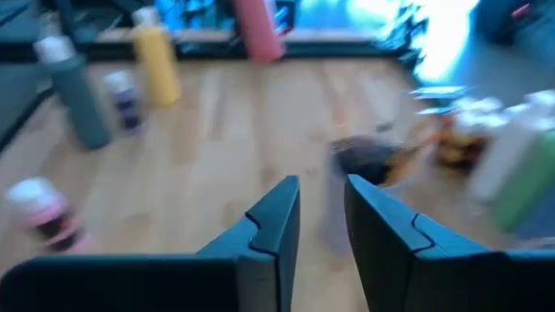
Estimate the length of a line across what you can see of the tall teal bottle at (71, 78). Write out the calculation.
Real span ~ 16.2 cm
Endpoints: (51, 36), (103, 145)
Apparent span = sqrt((103 - 51)**2 + (145 - 36)**2) = 121 px
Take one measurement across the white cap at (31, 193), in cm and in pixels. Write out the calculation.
Real span ~ 3.2 cm
Endpoints: (24, 180), (41, 210)
Apparent span = sqrt((41 - 24)**2 + (210 - 180)**2) = 34 px
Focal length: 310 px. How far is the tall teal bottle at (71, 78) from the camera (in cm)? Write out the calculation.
Depth = focal length * real span / apparent span = 310 * 16.2 / 121 = 41.5 cm
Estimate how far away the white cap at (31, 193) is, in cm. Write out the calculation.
Depth = focal length * real span / apparent span = 310 * 3.2 / 34 = 29.2 cm
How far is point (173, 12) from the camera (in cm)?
267.7
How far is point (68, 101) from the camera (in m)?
0.40
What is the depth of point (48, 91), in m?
0.57
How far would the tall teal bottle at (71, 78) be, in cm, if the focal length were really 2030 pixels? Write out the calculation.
Depth = focal length * real span / apparent span = 2030 * 16.2 / 121 = 271.8 cm
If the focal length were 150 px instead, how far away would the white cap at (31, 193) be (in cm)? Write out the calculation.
Depth = focal length * real span / apparent span = 150 * 3.2 / 34 = 14.1 cm
